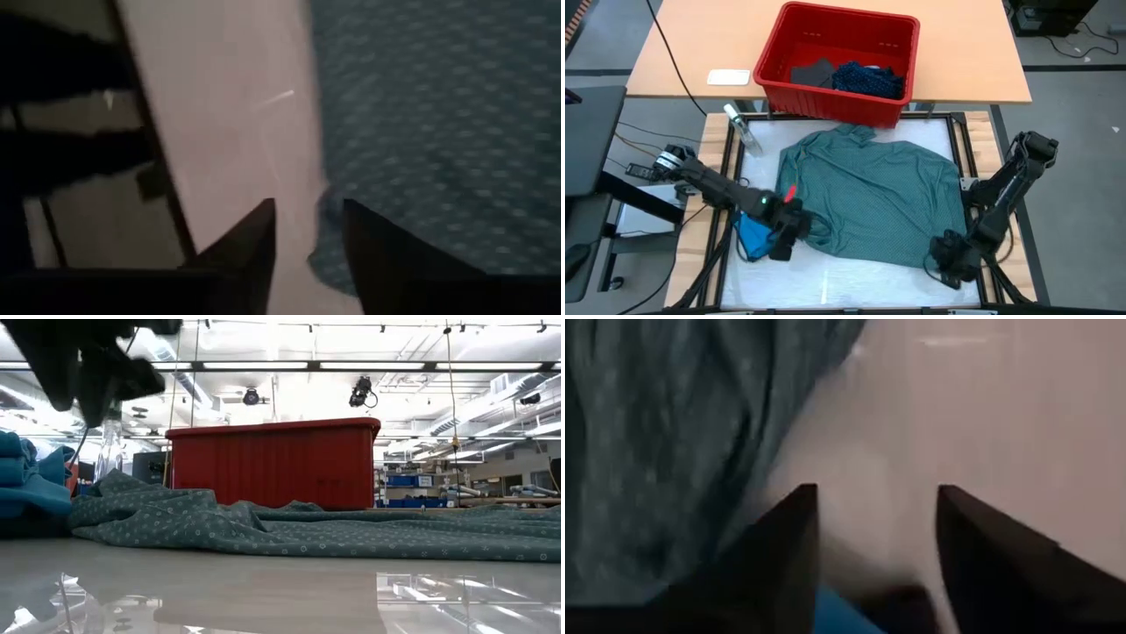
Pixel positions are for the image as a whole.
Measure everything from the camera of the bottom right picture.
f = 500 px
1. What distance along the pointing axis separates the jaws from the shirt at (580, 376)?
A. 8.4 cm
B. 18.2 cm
A.
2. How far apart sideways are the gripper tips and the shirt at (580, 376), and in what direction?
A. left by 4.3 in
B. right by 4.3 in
A.
